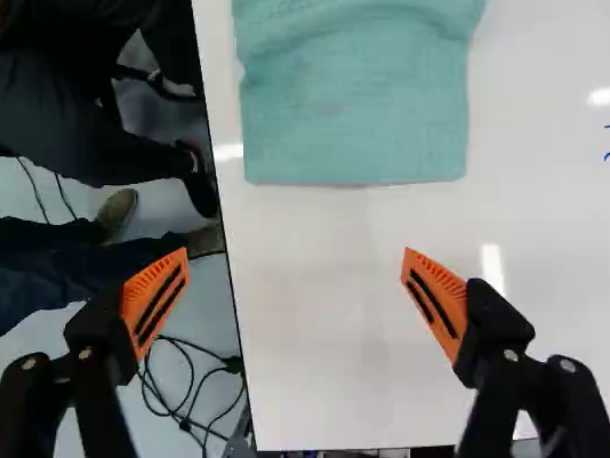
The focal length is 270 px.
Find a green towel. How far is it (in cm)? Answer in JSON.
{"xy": [353, 58], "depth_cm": 19.1}
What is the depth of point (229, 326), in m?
1.050
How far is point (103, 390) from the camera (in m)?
0.090
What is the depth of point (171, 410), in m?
1.076
